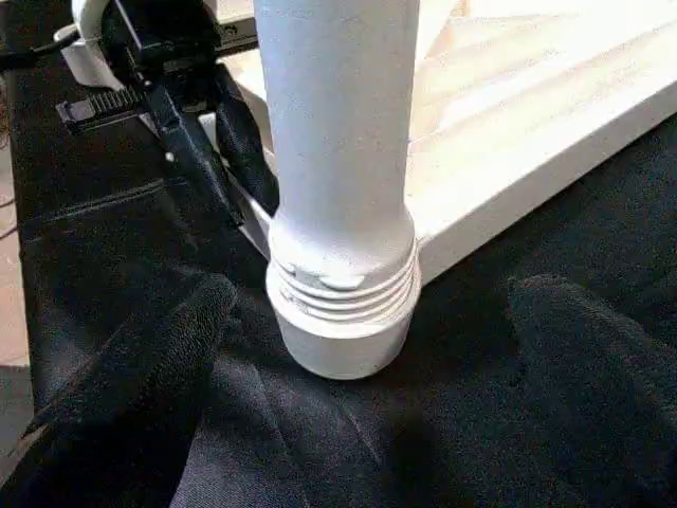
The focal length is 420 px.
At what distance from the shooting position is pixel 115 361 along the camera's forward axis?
6.9 centimetres

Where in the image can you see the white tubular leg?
(339, 158)

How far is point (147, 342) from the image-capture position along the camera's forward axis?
73 millimetres

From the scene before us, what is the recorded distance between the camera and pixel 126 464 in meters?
0.07

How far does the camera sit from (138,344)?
7.2 centimetres
